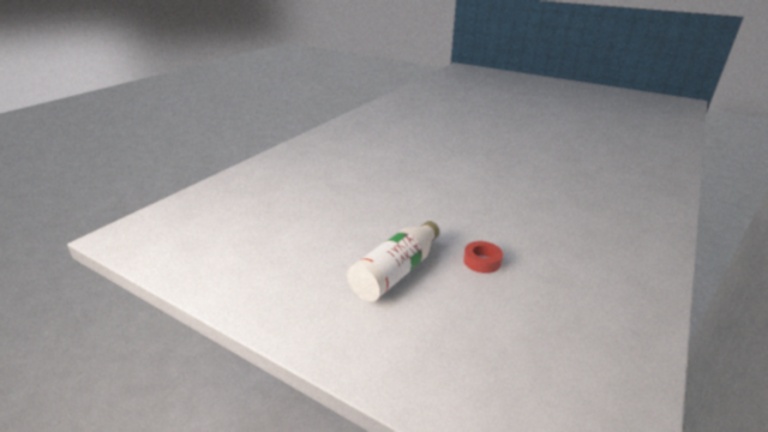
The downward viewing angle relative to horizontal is 31 degrees.
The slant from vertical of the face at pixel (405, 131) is 90 degrees.
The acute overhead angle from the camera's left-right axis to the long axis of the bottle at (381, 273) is 52 degrees.
